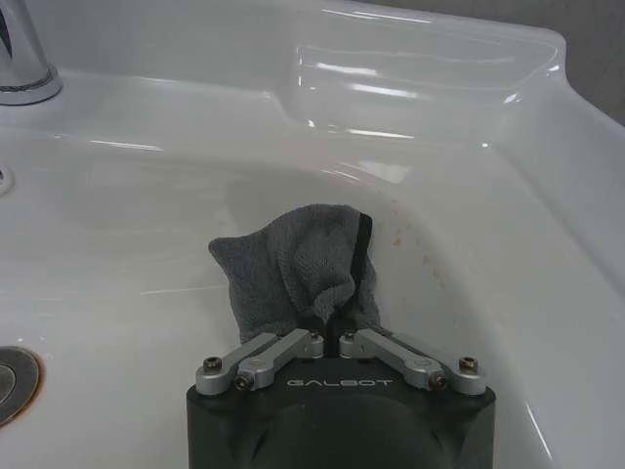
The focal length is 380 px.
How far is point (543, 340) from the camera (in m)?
0.196
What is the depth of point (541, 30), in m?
0.308
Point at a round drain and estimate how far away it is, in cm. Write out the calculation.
Pixel: (20, 373)
Edge pixels: (20, 348), (20, 410)
Size in pixels = 410 − 348 = 62 px
True size ≈ 4.1 cm
Distance = focal length × true size / size in pixels = 380 × 4.1 / 62 = 25.1 cm
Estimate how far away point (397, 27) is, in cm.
28.8
